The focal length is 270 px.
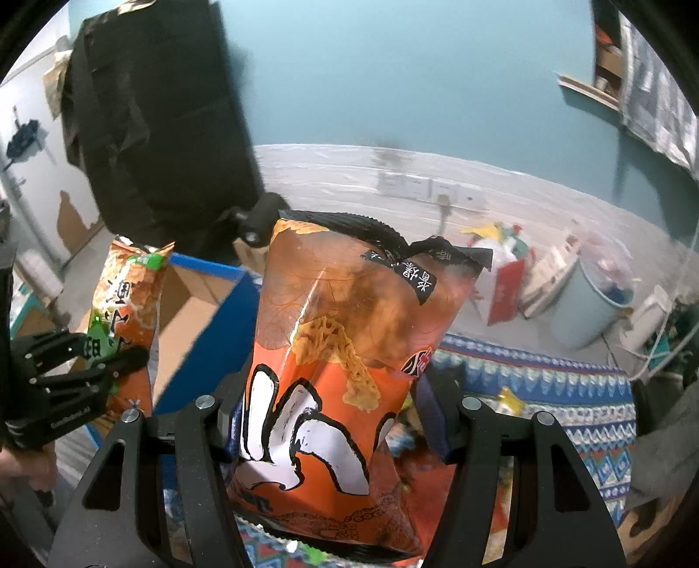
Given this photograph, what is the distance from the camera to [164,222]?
70.6 cm

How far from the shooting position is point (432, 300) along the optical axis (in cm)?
8.4

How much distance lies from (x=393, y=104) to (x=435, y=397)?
777 mm

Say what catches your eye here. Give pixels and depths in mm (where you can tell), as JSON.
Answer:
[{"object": "pale blue bin", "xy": [586, 306]}, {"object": "wide orange snack bag", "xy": [349, 349], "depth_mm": 80}, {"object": "box", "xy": [192, 306], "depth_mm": 468}]

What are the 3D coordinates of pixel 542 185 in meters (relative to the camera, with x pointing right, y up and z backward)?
(0.585, 0.280, -0.569)

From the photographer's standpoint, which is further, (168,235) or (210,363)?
(168,235)

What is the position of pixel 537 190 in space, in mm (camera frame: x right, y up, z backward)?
(576, 268, -588)

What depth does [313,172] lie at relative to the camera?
91.4 centimetres

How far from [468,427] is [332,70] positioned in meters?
0.85

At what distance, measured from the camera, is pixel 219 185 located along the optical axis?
2.806 ft

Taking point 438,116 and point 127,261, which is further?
point 438,116

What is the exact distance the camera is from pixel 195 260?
37.5 cm

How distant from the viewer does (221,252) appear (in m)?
0.98

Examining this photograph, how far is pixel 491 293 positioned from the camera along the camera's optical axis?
65.0 centimetres

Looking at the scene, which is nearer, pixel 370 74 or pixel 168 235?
pixel 370 74

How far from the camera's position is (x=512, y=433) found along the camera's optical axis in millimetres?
60

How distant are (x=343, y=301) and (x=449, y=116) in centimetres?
74.0

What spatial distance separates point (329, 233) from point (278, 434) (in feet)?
0.21
